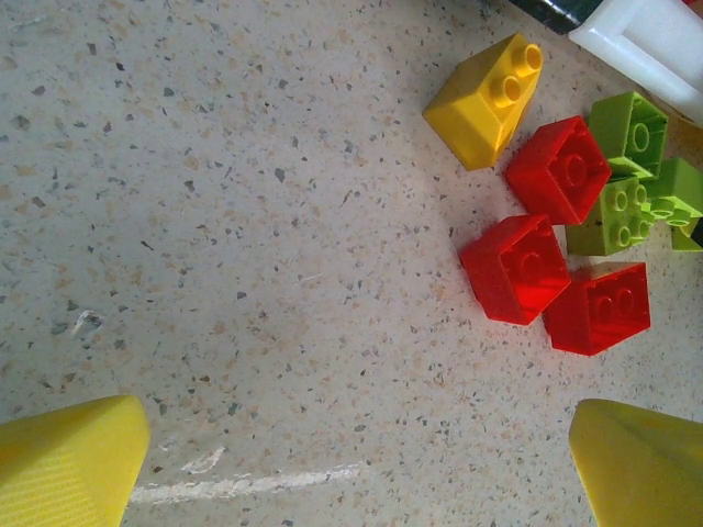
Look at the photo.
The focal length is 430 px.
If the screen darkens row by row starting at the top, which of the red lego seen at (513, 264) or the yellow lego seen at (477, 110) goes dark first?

the yellow lego

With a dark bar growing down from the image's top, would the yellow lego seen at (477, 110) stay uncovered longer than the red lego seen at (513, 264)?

no

